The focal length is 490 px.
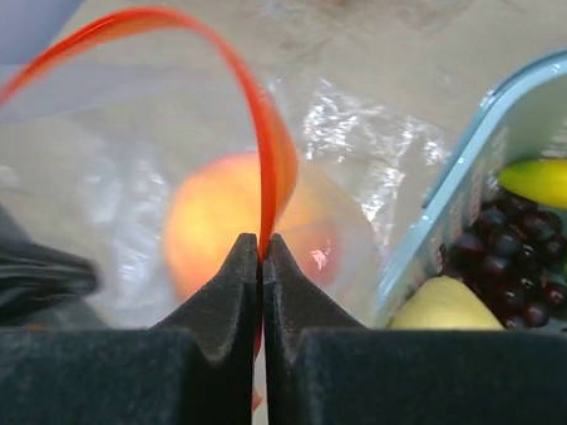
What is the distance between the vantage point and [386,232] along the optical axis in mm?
425

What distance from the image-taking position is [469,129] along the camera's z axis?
25.9 centimetres

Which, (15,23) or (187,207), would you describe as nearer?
(187,207)

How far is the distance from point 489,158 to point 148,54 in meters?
0.399

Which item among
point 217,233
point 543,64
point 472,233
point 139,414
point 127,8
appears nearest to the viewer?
point 139,414

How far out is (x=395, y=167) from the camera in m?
0.435

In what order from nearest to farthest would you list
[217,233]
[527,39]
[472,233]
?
1. [217,233]
2. [472,233]
3. [527,39]

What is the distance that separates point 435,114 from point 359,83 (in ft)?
0.251

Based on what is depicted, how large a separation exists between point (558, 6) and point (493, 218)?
220 mm

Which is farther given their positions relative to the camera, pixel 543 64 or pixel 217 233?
pixel 543 64

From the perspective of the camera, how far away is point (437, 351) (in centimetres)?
3.5

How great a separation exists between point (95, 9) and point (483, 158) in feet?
1.656

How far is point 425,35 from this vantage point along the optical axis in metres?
0.454

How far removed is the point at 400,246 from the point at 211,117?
293 mm

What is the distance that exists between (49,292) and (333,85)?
33.7 centimetres

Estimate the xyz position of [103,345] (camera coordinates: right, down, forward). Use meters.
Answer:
(-0.013, 0.009, 0.034)

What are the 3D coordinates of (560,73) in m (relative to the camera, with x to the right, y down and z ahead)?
(0.137, -0.069, 0.244)

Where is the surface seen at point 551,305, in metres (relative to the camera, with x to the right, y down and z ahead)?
(0.183, 0.063, 0.345)

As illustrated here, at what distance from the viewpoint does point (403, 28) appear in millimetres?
461

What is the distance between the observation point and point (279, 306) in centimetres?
9.1

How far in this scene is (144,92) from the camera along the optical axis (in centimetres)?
51.6

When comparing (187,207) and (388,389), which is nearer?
(388,389)

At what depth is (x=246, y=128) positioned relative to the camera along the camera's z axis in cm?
47.7
